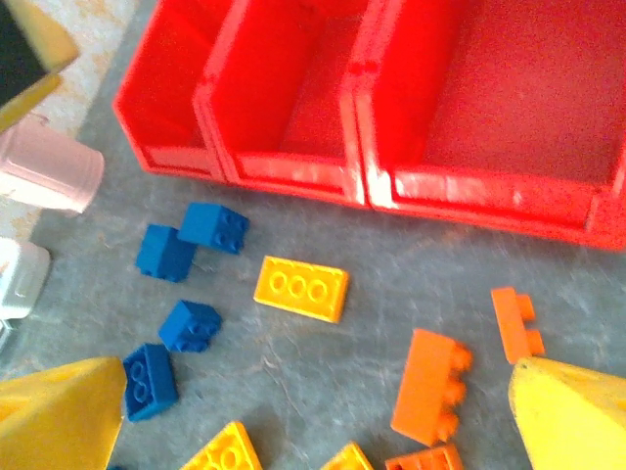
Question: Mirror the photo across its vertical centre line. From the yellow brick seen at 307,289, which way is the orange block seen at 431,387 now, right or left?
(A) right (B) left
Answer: (B) left

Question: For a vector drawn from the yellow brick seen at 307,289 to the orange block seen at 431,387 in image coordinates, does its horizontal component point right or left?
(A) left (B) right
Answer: (B) right

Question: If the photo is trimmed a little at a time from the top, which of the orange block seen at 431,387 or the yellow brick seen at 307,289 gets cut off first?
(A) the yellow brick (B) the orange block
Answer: (A) the yellow brick

